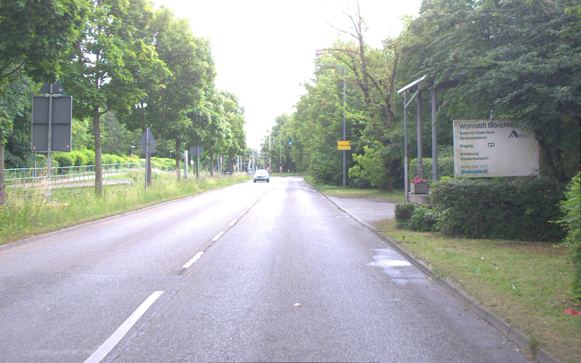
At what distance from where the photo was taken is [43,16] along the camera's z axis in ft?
80.2

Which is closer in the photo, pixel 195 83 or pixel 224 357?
pixel 224 357

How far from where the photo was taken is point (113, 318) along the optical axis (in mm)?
10683

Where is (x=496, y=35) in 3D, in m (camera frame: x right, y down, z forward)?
(4.33, -2.95, 21.59)

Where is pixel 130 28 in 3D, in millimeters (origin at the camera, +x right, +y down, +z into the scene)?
(-5806, -5457, 38075)

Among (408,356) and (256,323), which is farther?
(256,323)

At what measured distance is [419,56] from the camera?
52.7m

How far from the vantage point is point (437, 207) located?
2474cm

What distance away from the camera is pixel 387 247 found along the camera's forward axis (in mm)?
20087

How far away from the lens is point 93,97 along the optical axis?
1441 inches

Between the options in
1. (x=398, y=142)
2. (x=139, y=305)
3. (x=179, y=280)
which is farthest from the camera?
(x=398, y=142)

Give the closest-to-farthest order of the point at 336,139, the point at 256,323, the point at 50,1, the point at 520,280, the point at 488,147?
the point at 256,323 → the point at 520,280 → the point at 488,147 → the point at 50,1 → the point at 336,139

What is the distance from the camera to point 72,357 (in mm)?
8551

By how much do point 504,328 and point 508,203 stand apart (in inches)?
427

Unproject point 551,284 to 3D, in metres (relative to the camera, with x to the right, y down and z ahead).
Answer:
(3.22, 1.29, 12.70)

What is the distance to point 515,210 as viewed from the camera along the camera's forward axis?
66.7 feet

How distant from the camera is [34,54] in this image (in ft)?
83.6

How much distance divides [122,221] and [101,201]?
15.9 feet

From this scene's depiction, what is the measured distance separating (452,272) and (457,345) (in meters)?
4.96

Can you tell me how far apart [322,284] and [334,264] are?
9.09 ft

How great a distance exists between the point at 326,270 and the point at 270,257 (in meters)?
2.28

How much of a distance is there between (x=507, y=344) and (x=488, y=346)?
0.28 metres

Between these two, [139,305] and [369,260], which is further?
[369,260]
